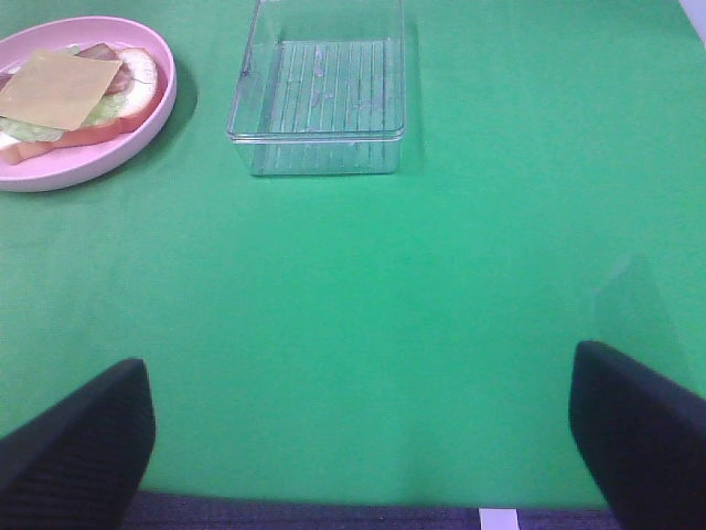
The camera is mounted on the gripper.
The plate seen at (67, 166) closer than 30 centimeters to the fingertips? No.
